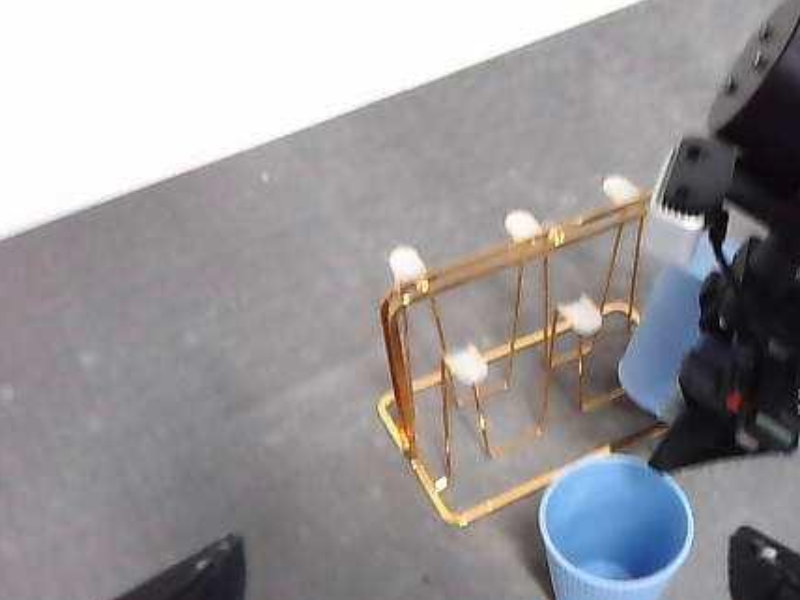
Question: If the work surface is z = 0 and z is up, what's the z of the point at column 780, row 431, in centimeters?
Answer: 16.3 cm

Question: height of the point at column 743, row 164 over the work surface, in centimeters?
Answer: 28.9 cm

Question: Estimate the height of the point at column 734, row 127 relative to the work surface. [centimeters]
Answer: 31.0 cm

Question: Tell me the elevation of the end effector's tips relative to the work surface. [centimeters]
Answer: 39.5 cm

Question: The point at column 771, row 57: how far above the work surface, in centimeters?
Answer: 33.9 cm

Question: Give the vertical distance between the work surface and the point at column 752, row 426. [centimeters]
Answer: 16.3 cm

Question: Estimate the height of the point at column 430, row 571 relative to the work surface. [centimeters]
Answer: 0.0 cm

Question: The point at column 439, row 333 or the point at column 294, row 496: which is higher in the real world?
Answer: the point at column 439, row 333

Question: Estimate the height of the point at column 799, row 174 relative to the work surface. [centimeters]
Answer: 29.6 cm

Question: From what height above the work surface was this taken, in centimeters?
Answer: 51.5 cm

